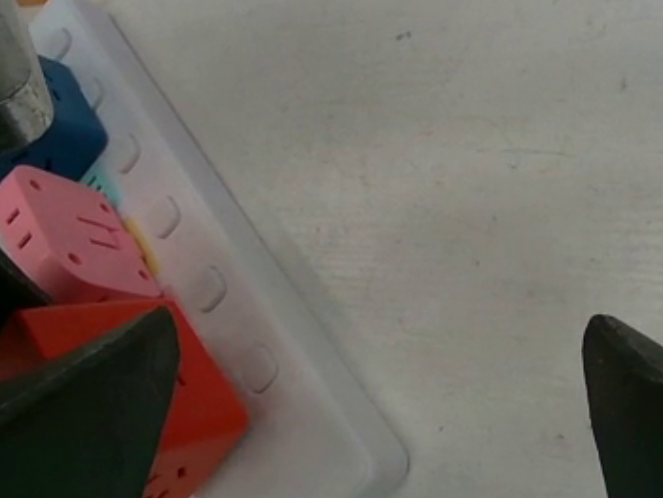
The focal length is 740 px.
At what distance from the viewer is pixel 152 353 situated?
0.460 feet

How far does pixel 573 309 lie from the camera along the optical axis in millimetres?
249

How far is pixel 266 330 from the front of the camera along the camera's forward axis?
28.5 centimetres

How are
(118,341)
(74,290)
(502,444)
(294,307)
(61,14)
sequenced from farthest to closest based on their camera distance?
(61,14) > (294,307) > (74,290) > (502,444) > (118,341)

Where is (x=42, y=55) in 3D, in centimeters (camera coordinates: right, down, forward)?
(-14.6, -9.8, 39.2)

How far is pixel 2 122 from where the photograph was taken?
120 millimetres

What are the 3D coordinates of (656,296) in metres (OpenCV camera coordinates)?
(0.107, 0.016, 0.234)

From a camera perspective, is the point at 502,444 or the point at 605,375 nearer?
the point at 605,375

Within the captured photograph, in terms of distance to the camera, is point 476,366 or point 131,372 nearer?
point 131,372

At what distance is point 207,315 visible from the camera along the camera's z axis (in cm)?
30.3

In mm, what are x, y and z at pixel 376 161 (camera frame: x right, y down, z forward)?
(19, -36, 305)

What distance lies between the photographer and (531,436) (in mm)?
251

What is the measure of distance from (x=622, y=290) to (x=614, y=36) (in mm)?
91

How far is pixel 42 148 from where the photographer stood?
0.337 m

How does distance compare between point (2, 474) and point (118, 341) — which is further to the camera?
point (118, 341)

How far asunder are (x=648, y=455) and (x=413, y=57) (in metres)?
0.225

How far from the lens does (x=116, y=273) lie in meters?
0.296

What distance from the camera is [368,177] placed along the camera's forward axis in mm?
306

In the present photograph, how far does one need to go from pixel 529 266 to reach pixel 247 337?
0.362 feet

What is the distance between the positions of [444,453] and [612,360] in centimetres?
15.3

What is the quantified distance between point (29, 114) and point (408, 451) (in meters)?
0.198

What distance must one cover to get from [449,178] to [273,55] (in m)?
0.113

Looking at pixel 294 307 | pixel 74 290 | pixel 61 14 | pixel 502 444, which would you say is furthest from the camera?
pixel 61 14
